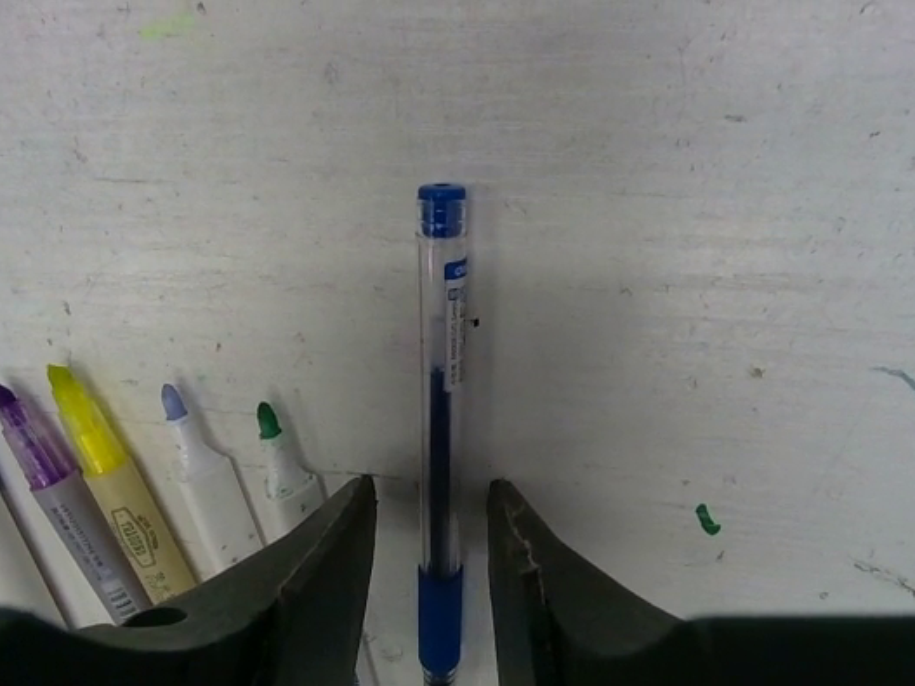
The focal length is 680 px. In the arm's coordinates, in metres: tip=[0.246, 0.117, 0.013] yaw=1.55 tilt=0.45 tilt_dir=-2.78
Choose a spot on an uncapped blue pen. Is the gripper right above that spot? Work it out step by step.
Uncapped blue pen: at (441, 395)
Spot straight below the gripper: (430, 497)
Gap right in the image ≈ 0.002 m
Gap up in the image ≈ 0.026 m
Image right, in the arm's axes = (cos(yaw), sin(yaw)) = (cos(1.55), sin(1.55)) = (0.021, 1.000)
Image up, in the arm's axes = (-sin(yaw), cos(yaw)) = (-1.000, 0.021)
Move = gap right * image right + gap up * image up = 0.002 * (0.021, 1.000) + 0.026 * (-1.000, 0.021) = (-0.026, 0.003) m
New position = tip + move = (0.246, 0.117) + (-0.026, 0.003) = (0.220, 0.120) m
Distance to move = sqrt((-0.026)^2 + 0.003^2) = 0.026 m
Lined up (within 0.02 m)? 0.026 >= 0.02, so no
